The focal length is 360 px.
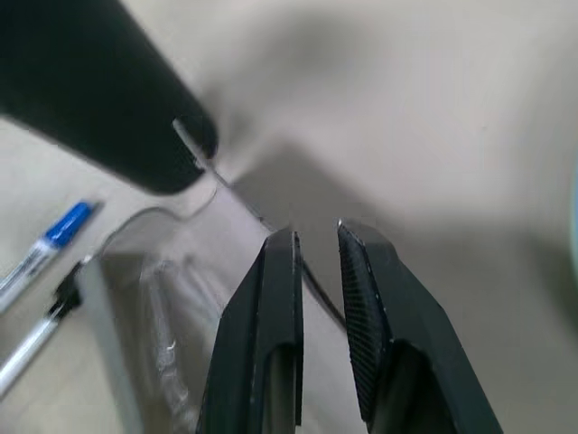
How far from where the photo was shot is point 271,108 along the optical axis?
0.202 meters

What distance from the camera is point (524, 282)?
0.120m

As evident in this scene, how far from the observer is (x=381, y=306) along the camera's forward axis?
2.54 inches

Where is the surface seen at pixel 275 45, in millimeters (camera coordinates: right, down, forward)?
(-5, -106, 220)

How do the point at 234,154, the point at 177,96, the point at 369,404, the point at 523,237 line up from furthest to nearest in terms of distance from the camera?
the point at 234,154 > the point at 177,96 > the point at 523,237 > the point at 369,404

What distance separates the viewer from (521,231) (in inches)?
4.99

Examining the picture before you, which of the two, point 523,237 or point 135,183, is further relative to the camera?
point 135,183

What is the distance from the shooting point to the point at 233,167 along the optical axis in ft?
0.641

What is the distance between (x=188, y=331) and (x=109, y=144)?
0.091 m

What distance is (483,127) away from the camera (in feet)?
0.502

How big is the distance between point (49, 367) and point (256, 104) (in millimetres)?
191

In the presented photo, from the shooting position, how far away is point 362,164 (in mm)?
163

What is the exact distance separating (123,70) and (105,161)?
46 millimetres

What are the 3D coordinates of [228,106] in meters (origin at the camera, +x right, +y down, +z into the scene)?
(-0.033, -0.067, 0.216)

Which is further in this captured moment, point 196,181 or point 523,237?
point 196,181

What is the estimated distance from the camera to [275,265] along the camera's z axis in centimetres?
7.5

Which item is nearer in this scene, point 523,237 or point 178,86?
point 523,237

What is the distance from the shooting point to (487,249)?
0.422 feet

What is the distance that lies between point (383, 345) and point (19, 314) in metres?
0.246

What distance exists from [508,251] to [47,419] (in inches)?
9.26

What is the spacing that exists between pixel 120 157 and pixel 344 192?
0.102 m

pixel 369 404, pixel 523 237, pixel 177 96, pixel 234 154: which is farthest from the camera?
pixel 234 154

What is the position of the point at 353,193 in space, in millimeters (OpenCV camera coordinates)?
(31, -10, 158)
